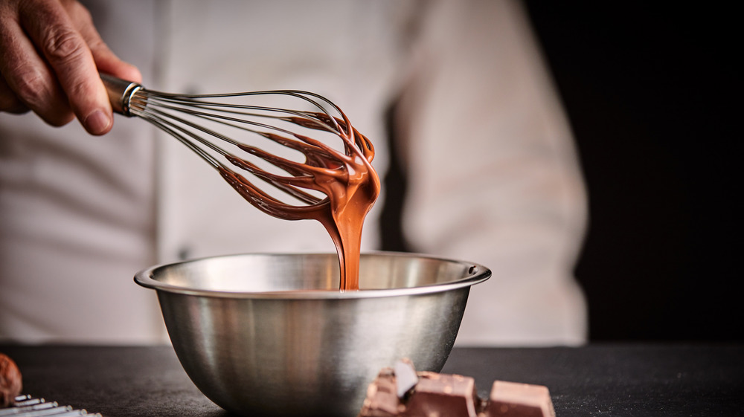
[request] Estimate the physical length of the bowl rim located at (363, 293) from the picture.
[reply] Roughly 7.1 inches.
